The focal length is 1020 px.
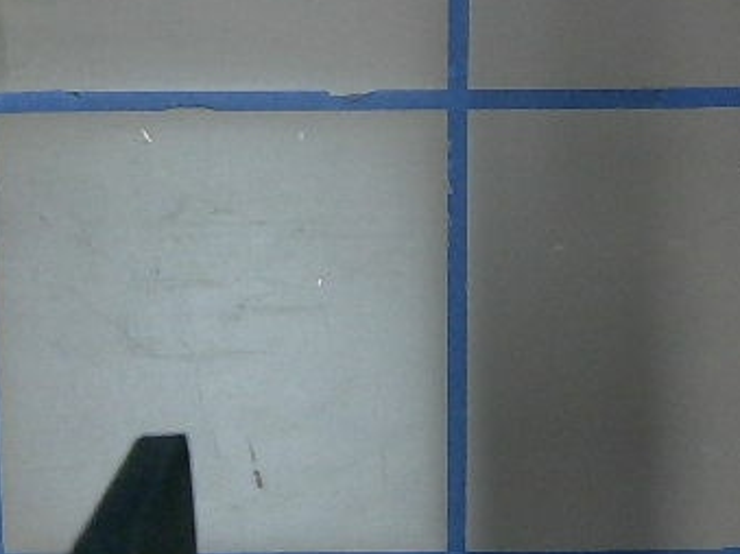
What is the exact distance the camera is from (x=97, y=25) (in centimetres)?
49.8

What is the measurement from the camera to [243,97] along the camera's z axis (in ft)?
1.641

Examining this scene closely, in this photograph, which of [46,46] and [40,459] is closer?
[46,46]

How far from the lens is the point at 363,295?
0.514 meters

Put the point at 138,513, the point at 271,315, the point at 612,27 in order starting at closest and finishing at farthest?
the point at 138,513
the point at 612,27
the point at 271,315

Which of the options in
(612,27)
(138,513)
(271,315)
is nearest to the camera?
(138,513)

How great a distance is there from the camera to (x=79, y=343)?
0.526m

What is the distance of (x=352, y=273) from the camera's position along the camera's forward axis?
51.2cm

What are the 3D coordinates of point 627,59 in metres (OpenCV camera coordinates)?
(0.126, -0.106, 0.487)

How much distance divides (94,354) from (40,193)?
8.5 centimetres

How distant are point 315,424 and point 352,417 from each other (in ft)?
0.063

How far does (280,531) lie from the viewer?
0.537 meters

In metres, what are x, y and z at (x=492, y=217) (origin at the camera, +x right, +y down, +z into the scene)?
(0.061, -0.030, 0.503)

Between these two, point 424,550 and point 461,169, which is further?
point 424,550

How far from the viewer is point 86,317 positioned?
0.523 meters

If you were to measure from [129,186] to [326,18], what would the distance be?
128 mm

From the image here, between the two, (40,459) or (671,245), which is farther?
(40,459)

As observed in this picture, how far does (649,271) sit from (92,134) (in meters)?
0.284

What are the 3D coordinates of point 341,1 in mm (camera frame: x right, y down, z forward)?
(-14, -134, 490)

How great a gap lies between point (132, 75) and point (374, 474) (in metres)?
0.234

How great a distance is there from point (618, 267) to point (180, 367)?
22.6 cm

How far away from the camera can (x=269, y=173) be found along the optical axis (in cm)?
50.6

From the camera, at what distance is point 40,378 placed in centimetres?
53.0
